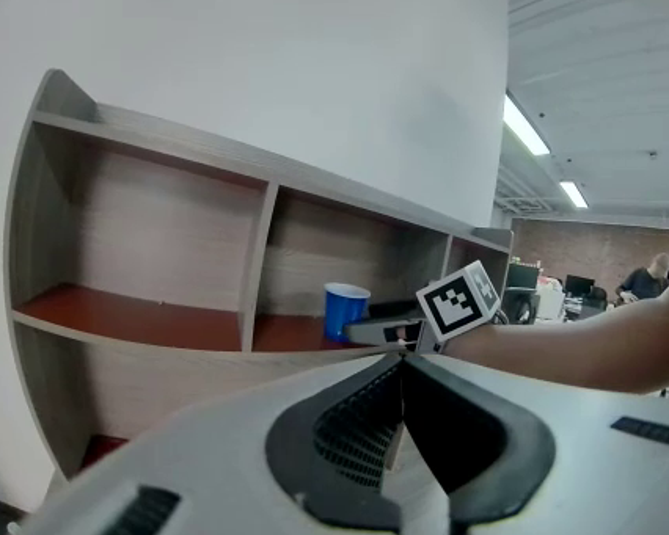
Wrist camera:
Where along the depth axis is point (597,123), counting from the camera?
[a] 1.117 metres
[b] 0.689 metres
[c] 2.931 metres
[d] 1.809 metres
a
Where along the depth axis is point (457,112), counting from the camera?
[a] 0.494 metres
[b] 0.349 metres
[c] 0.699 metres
a
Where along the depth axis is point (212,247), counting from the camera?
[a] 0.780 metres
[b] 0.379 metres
b
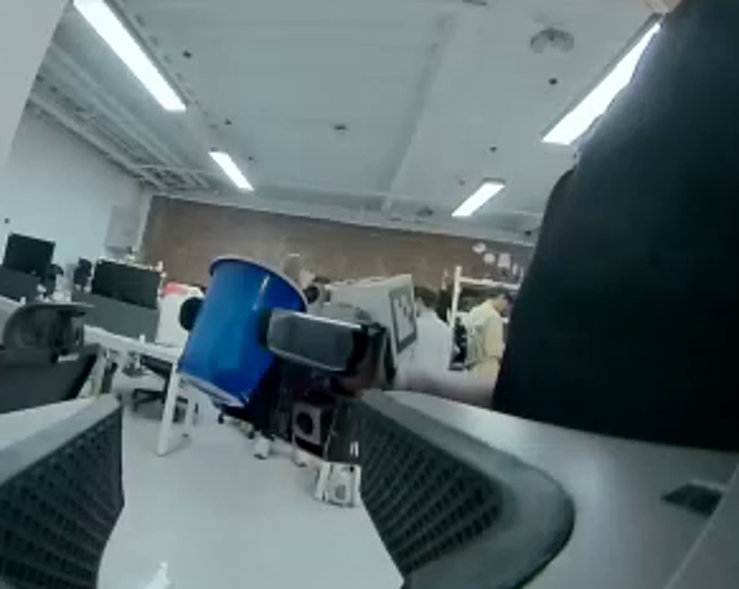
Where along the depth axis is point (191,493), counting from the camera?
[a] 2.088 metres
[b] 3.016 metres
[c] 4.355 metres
a
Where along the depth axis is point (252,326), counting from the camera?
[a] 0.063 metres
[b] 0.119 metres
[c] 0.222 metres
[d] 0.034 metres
c
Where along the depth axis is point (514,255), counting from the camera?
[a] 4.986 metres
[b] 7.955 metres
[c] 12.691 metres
a
